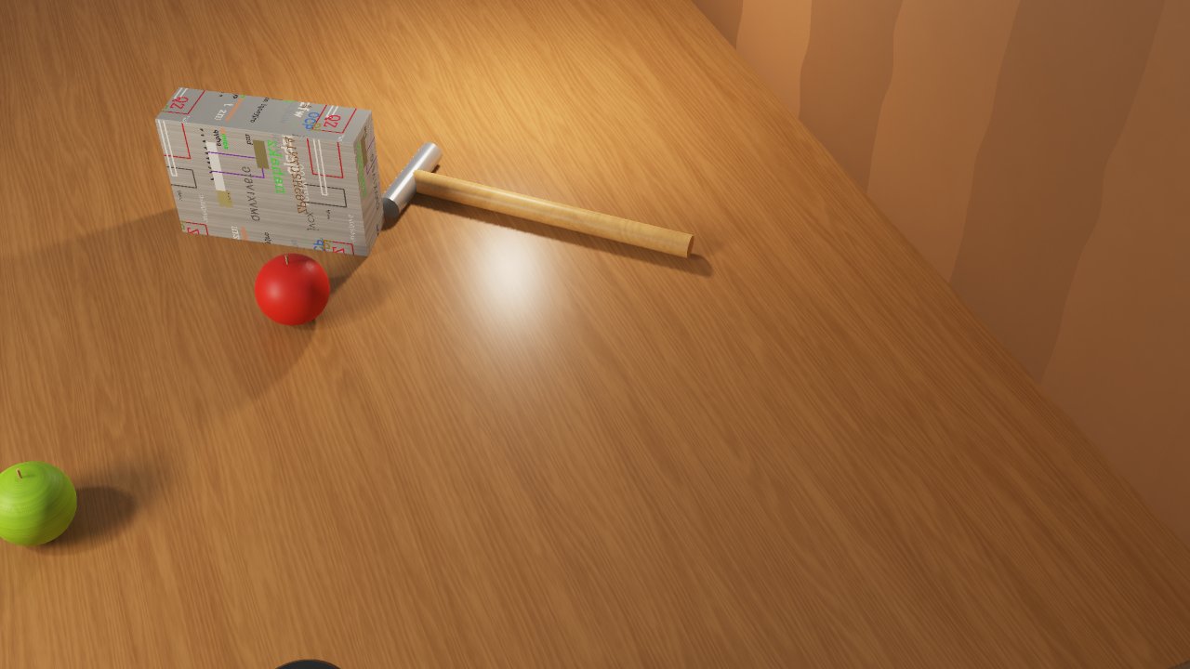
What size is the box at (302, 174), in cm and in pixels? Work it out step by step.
True size ~ 22.0 cm
Opposite edges: (165, 158), (380, 184)
Size in pixels = sqrt((380 - 165)**2 + (184 - 158)**2) = 217 px
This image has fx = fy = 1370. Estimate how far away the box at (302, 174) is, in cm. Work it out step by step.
Distance = focal length * true size / size in pixels = 1370 * 22.0 / 217 = 138.9 cm
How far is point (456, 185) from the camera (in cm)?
150.4
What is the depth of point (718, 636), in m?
1.11
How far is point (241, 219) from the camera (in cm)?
144.8
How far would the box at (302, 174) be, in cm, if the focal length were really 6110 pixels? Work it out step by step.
Distance = focal length * true size / size in pixels = 6110 * 22.0 / 217 = 619.4 cm
